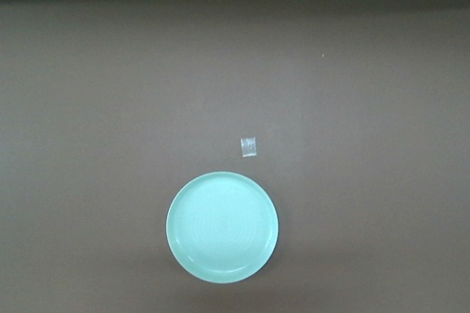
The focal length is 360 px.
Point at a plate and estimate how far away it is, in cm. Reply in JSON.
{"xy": [222, 225], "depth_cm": 60.7}
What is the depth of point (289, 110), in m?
0.60
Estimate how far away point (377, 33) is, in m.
0.59
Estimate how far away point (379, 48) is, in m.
0.59
